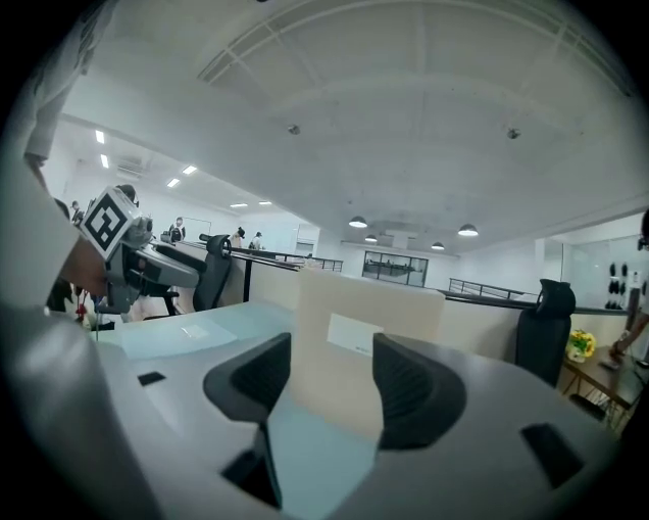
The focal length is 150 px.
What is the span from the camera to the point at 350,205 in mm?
5045

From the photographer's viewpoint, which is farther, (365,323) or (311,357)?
(311,357)

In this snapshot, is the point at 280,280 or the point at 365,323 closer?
the point at 365,323

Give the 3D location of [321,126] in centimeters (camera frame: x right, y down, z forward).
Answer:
(-7.1, -247.1, 230.1)

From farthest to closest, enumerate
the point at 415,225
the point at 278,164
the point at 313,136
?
the point at 415,225 → the point at 278,164 → the point at 313,136

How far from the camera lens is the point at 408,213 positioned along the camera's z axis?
4.889 metres

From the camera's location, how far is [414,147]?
2339 millimetres

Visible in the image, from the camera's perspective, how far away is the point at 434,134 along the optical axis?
187.5cm

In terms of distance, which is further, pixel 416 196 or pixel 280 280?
pixel 416 196

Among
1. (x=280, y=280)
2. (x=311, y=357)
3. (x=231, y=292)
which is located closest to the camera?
(x=311, y=357)

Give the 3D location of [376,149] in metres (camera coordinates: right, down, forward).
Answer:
(1.046, -2.278, 2.657)

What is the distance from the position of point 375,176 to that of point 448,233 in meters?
4.190

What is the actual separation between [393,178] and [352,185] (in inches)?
44.77

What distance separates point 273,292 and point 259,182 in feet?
9.101

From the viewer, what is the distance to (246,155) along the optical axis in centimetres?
232.2

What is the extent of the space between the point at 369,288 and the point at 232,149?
123.69 inches

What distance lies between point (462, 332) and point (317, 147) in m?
3.678

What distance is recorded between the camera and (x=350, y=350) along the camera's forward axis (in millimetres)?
233

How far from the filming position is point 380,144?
2511 mm

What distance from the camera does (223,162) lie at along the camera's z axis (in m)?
2.087

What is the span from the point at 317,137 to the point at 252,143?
126.3cm

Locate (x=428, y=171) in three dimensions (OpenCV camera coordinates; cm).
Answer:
(239.3, -206.8, 283.5)

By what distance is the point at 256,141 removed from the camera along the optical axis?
2.307 metres
